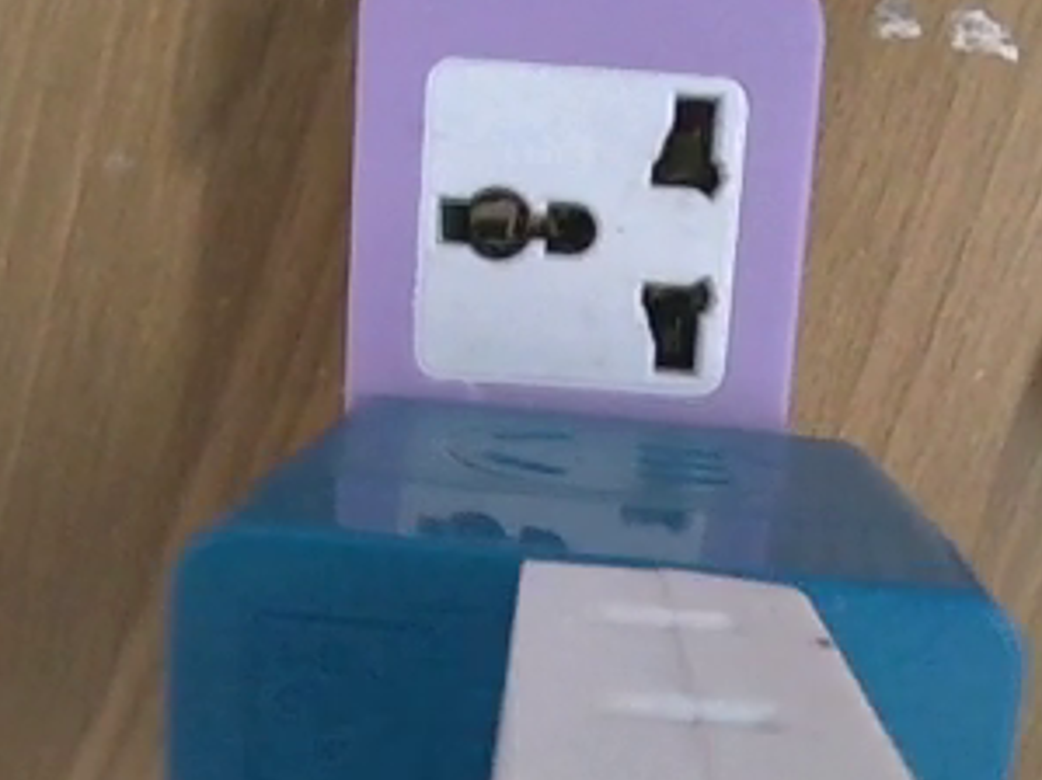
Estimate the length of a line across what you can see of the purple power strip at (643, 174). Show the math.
Physical size ≈ 4.8 cm
Edges: (358, 157), (810, 185)
Size in the image = √((810 − 358)² + (185 − 157)²) = 453 px
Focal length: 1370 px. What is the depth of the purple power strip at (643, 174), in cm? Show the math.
Depth = focal length × physical size / size in the image = 1370 × 4.8 / 453 = 14.5 cm
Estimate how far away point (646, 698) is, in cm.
5.9
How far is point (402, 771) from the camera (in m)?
0.093
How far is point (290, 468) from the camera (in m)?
0.109
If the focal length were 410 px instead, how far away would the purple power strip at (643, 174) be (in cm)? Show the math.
Depth = focal length × physical size / size in the image = 410 × 4.8 / 453 = 4.3 cm
